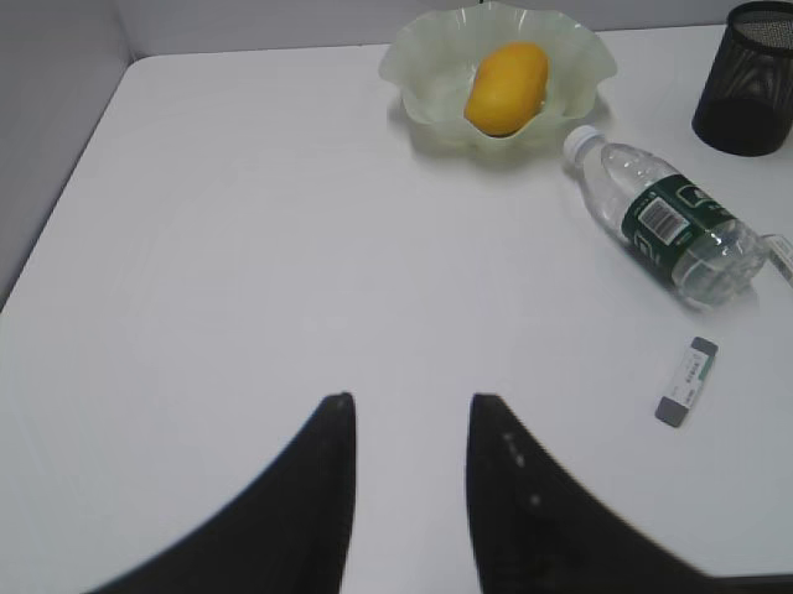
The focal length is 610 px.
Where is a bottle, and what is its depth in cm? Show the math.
Location: (637, 194)
Endpoints: (568, 136), (744, 287)
Size in pixels = √((744 - 568)² + (287 - 136)²) = 232 px
Physical size ≈ 17.8 cm
Distance from the camera = focal length · physical size / size in pixels = 610 · 17.8 / 232 = 46.8 cm
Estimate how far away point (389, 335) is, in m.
0.427
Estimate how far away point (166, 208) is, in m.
0.527
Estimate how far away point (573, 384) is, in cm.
39.5
